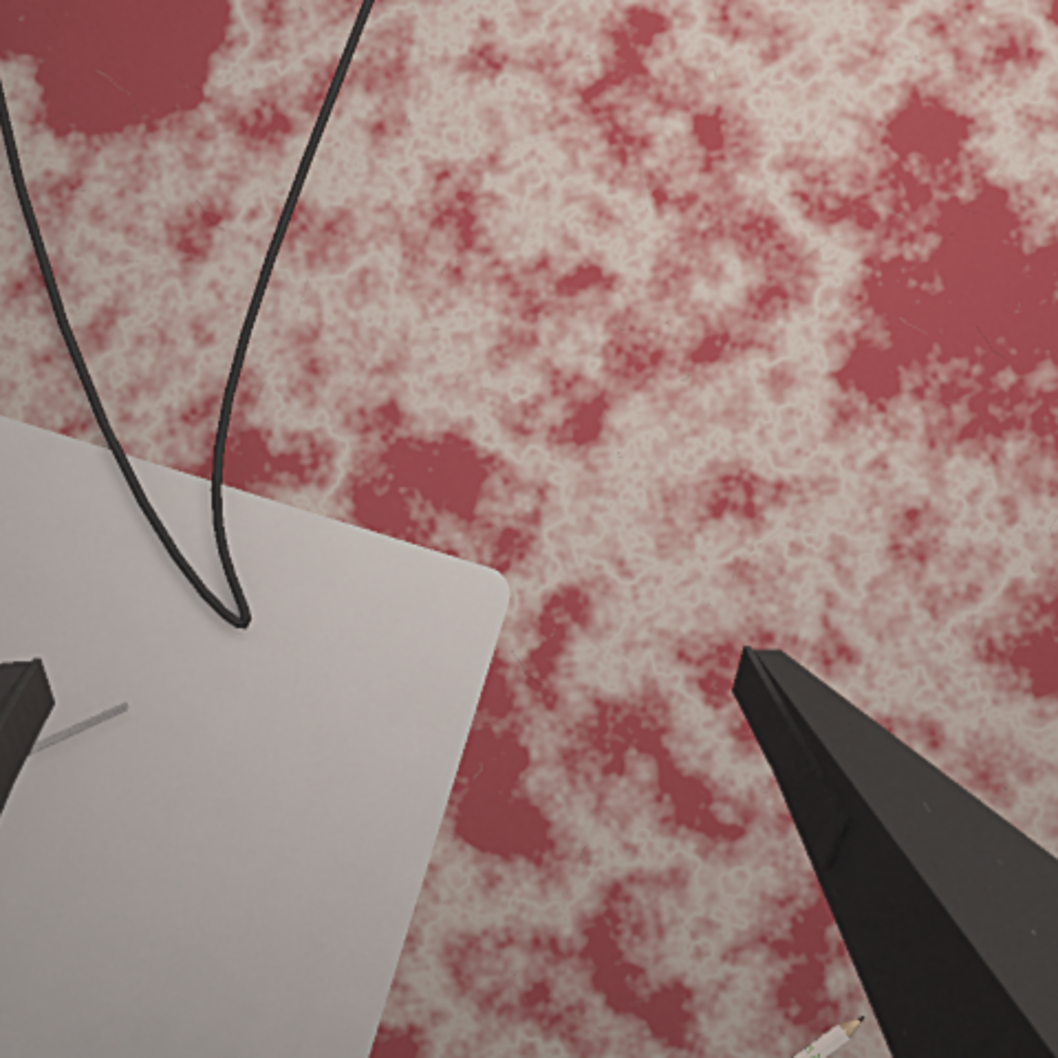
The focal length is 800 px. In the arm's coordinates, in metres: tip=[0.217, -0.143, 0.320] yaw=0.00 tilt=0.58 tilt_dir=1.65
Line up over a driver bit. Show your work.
Driver bit: at (80, 726)
Spot straight below the gripper: (429, 592)
Error right in the picture ≈ -0.157 m
Error up in the picture ≈ -0.058 m
Picture right, in the arm's axes = (cos(yaw), sin(yaw)) = (cos(0.00), sin(0.00)) = (1.000, 0.000)
Picture up, in the arm's axes = (-sin(yaw), cos(yaw)) = (0.000, 1.000)
Move = error right · picture right + error up · picture up = -0.157 · (1.000, 0.000) + (-0.058) · (0.000, 1.000) = (-0.157, -0.058) m
Goal = tip + move = (0.217, -0.143) + (-0.157, -0.058) = (0.060, -0.201) m
Length of the move = √((-0.157)² + (-0.058)²) = 0.167 m
Lined up to begin with (within 0.02 m)? 0.167 ≥ 0.02, so no
